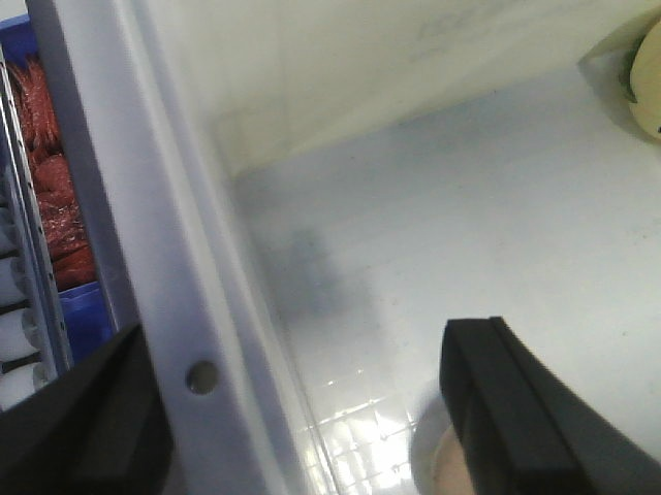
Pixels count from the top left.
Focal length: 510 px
which nearer the spot at pixel (630, 325) or the spot at pixel (512, 474): spot at pixel (512, 474)
depth of the spot at pixel (569, 458) (cm): 7
estimated depth of the spot at pixel (571, 194) (cm): 34
Euclidean distance the spot at pixel (569, 458) to the spot at pixel (571, 194) (cm): 30
point-to-point distance the spot at pixel (637, 125)–the spot at pixel (418, 209) (cm): 16
the spot at pixel (642, 198) observed depth (cm): 34
depth to the spot at pixel (637, 125) (cm): 35
